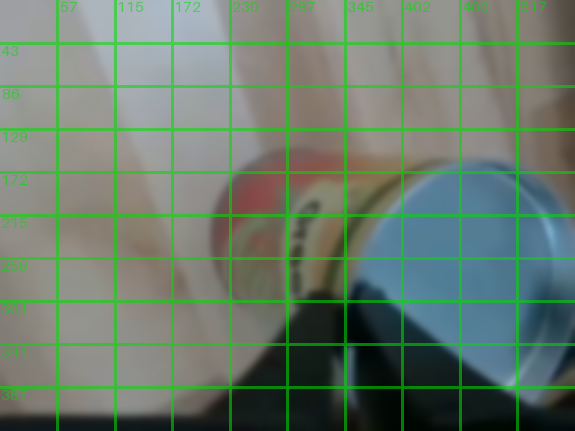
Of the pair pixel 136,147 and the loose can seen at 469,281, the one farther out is pixel 136,147.
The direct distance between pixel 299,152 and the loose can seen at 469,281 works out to 7.6cm.
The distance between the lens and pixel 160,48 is 17.2cm.
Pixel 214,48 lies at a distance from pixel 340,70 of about 4.8cm.
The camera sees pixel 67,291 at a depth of 16.9cm.
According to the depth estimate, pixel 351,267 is 10.7cm from the camera.
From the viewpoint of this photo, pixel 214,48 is 17.8cm away.
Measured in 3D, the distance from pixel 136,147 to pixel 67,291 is 5.3cm.
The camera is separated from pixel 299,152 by 18.0cm.
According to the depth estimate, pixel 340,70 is 19.4cm from the camera.
